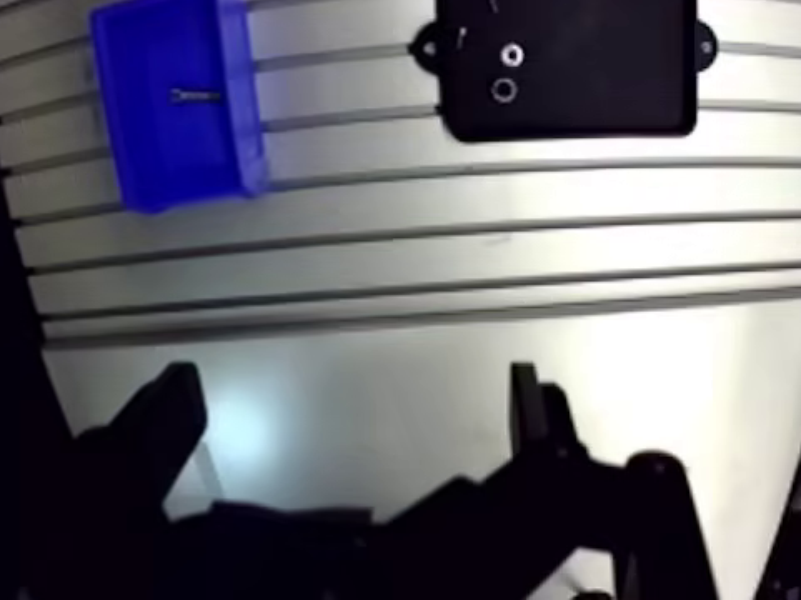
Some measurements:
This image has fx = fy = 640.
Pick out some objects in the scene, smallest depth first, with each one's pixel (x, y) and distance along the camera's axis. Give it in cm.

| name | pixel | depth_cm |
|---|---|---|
| small metal screw | [512, 55] | 46.2 |
| small metal screw | [503, 90] | 47.1 |

